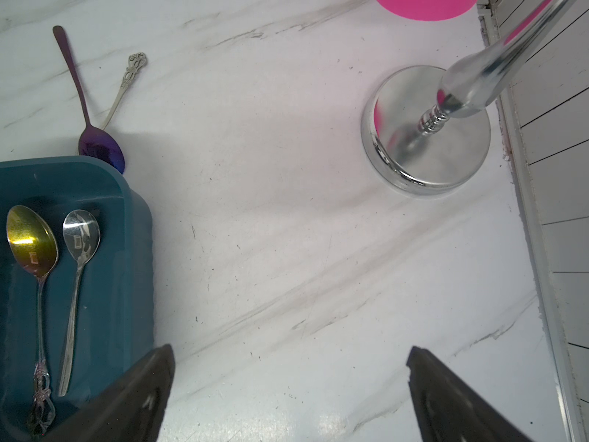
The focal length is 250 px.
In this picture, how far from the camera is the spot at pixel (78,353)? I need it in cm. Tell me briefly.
It's roughly 23.9 cm from the lens.
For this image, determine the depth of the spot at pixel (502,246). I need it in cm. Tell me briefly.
Around 29.1 cm.
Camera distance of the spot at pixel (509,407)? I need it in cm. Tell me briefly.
I'd estimate 26.0 cm.
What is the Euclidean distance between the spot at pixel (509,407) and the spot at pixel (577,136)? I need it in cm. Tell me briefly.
About 30.1 cm, straight-line.
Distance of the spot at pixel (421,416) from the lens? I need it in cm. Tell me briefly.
9.1 cm or so.
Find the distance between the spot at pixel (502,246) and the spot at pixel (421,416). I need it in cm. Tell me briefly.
About 28.2 cm, straight-line.
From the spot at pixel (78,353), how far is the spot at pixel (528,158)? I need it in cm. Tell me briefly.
The distance is about 59.8 cm.
